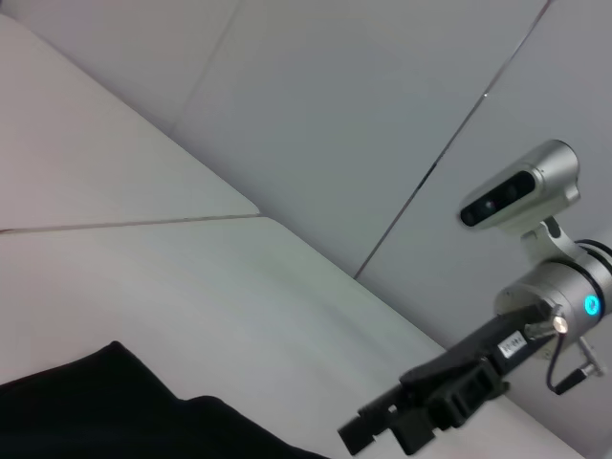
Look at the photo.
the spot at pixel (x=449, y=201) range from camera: 80.7 cm
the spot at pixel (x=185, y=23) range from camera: 92.0 cm
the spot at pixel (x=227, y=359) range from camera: 46.3 cm
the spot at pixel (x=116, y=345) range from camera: 39.0 cm
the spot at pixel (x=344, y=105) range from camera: 84.6 cm
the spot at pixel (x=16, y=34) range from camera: 91.7 cm
